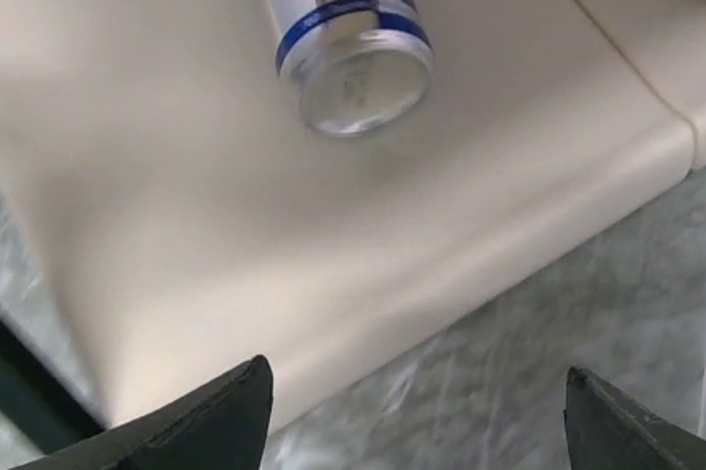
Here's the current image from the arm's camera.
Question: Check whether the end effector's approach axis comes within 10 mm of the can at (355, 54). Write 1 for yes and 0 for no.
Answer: 0

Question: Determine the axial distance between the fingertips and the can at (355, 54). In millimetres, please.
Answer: 107 mm

